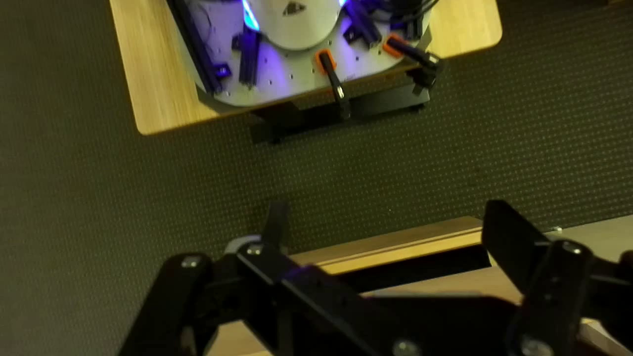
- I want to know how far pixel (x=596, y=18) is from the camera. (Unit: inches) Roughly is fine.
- 52 inches
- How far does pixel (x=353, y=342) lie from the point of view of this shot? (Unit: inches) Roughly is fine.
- 3 inches
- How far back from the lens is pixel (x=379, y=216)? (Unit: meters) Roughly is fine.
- 1.41 meters
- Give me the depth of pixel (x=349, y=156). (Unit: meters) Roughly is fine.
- 1.42 meters
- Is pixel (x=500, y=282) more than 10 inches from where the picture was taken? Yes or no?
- yes
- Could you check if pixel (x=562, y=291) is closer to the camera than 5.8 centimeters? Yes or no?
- no
